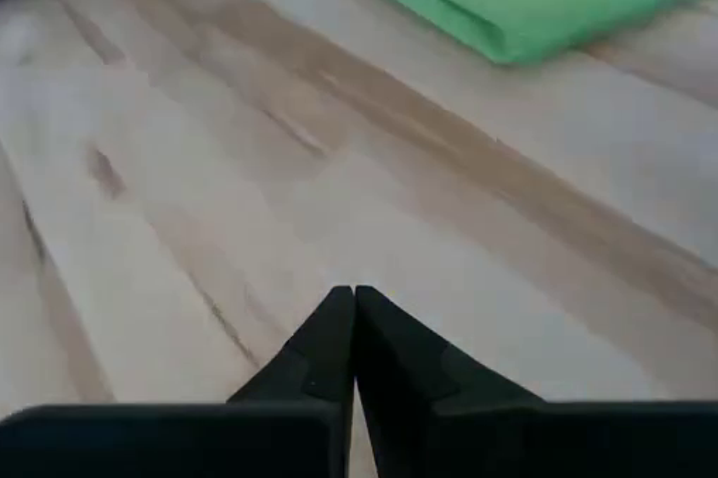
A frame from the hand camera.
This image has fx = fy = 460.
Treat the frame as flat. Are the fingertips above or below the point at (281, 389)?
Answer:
In the frame, the fingertips are above the point at (281, 389).
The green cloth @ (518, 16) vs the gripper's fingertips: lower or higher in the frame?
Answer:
The green cloth @ (518, 16) is higher in the frame.
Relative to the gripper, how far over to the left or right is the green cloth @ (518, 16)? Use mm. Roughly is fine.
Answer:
That's 84 mm right.
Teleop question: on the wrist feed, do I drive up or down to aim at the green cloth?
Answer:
It's up.
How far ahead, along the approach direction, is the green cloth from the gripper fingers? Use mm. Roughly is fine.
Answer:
About 137 mm.
